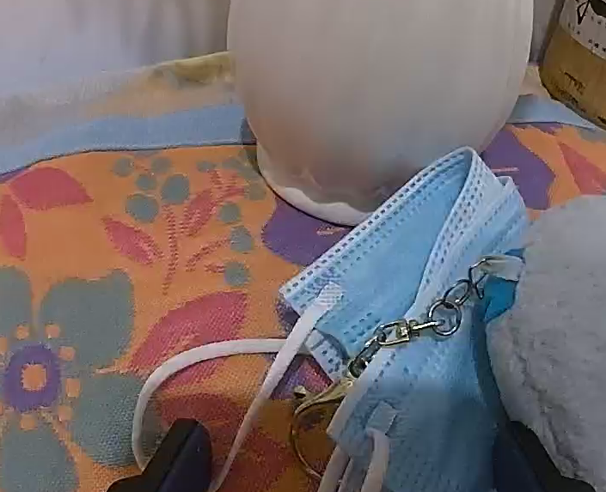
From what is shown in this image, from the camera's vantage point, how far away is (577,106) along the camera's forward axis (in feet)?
0.794

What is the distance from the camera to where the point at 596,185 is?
198mm

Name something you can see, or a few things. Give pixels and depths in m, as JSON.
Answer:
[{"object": "face mask", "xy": [415, 338], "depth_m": 0.112}]

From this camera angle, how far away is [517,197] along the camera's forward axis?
133 mm

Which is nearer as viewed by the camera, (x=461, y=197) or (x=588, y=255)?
(x=588, y=255)

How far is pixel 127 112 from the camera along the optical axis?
20.0cm

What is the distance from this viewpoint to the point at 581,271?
9.9 cm

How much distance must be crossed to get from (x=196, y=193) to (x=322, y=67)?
0.068 meters

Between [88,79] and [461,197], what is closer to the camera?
[461,197]

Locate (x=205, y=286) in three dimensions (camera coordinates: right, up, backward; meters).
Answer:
(-0.028, -0.011, -0.149)

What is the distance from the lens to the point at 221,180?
6.99 inches

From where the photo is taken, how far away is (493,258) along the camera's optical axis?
111 millimetres

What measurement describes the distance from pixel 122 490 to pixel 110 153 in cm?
12.9

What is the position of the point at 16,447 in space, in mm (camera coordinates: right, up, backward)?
(-73, -48, -111)

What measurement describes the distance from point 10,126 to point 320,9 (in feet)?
0.483

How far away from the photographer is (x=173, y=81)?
219mm

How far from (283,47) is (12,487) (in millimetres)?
127

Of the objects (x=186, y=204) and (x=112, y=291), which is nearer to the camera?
(x=112, y=291)
